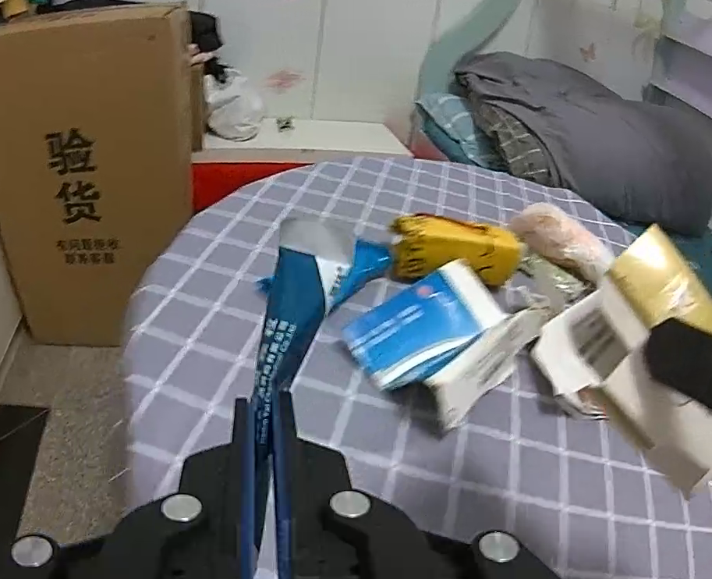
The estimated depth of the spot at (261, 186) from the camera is 447 millimeters.
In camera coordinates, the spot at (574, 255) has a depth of 390 millimeters.
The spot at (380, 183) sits 492 millimeters from the camera.
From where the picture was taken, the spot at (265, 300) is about 316 millimeters away.
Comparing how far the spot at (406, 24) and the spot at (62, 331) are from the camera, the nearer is the spot at (62, 331).
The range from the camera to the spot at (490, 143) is 1332 millimeters.
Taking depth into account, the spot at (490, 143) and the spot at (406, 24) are 530 millimeters apart.
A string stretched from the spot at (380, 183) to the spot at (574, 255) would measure 210 millimeters.
